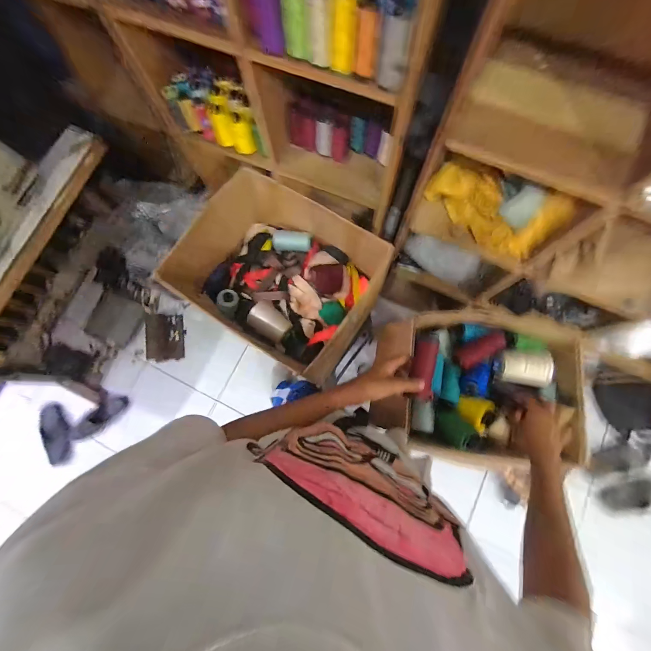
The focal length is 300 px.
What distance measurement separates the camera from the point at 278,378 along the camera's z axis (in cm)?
143.9

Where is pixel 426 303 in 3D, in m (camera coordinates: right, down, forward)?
(0.477, -0.106, 1.427)

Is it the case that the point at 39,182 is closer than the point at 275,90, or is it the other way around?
the point at 275,90

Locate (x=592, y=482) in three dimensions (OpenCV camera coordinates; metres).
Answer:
(1.142, 0.670, 1.293)

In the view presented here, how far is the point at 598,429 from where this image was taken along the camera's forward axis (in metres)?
1.320

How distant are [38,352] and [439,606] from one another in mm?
1849

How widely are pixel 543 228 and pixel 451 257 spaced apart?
35.6 centimetres

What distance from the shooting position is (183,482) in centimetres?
22.2

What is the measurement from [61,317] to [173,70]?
132.6 cm

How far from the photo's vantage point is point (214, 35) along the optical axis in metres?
0.599

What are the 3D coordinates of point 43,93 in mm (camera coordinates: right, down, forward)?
(-853, -702, 915)

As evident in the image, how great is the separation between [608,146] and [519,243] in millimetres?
239

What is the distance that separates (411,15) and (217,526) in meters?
0.677

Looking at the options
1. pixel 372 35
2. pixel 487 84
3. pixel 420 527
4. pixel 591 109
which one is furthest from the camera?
pixel 487 84

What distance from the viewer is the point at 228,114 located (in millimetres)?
838

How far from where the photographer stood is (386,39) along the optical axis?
49.1cm

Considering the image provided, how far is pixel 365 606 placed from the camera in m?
0.172

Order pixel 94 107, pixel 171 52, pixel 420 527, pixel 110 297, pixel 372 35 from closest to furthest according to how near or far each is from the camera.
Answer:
pixel 420 527
pixel 372 35
pixel 171 52
pixel 94 107
pixel 110 297

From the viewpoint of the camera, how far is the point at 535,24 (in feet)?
1.940

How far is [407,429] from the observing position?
0.637 metres

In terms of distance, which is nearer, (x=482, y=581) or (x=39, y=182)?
(x=482, y=581)

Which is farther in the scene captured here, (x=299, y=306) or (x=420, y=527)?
(x=299, y=306)

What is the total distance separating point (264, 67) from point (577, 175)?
0.680m
